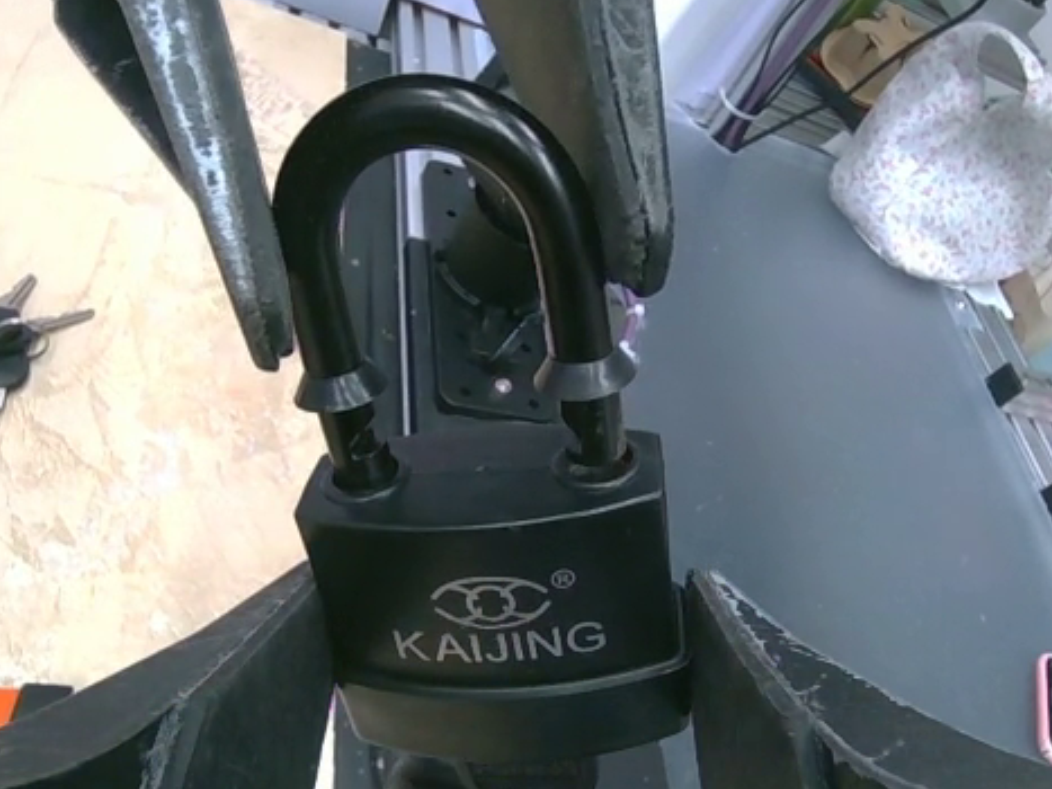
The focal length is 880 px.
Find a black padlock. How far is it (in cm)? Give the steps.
Position in the image: (492, 555)
Edge pixels: (430, 78), (513, 762)
Span in pixels = √((513 − 430)² + (762 − 78)²) = 689 px
True span ≈ 9.7 cm
Distance from the camera = focal length × true span / span in pixels = 880 × 9.7 / 689 = 12.4 cm
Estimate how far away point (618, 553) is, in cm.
12.1
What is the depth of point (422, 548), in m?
0.120
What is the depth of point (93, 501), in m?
0.365
